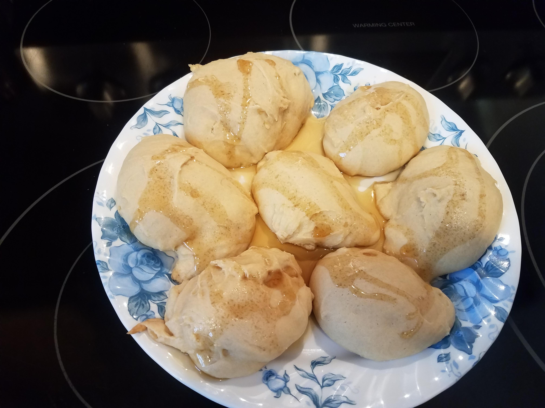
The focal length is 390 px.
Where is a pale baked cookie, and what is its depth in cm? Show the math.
Pixel: (237, 313)
Edges: (131, 333), (304, 285)
Apparent span = sqrt((304 - 131)^2 + (333 - 285)^2) = 180 px
Actual span: about 10.8 cm
Distance = focal length * actual span / apparent span = 390 * 10.8 / 180 = 23.4 cm
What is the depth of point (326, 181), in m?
0.29
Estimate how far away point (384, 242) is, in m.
0.29
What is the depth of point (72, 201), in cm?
34.4
